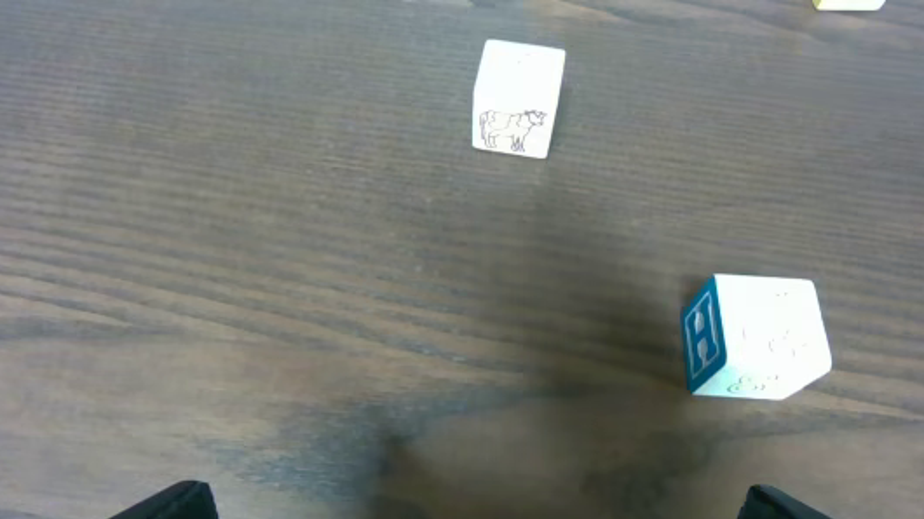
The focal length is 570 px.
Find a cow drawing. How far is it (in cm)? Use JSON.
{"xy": [499, 124], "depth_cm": 21.4}
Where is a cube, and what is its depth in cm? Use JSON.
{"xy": [752, 321], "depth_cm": 16.5}
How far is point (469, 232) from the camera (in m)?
0.21
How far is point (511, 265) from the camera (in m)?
0.21
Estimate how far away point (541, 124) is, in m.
0.21
